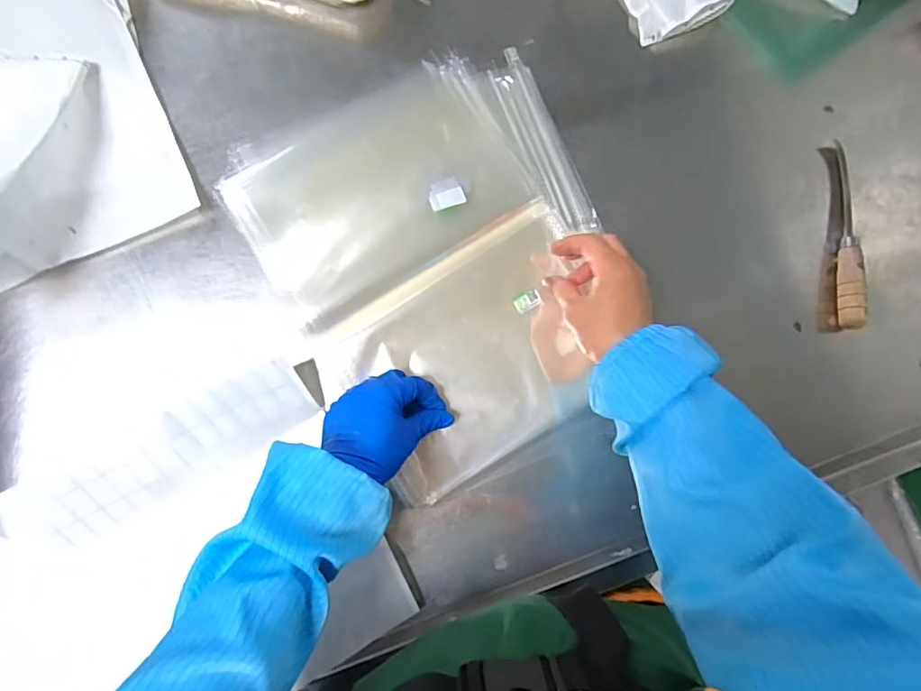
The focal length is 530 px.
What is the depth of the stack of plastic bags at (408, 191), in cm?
51.9
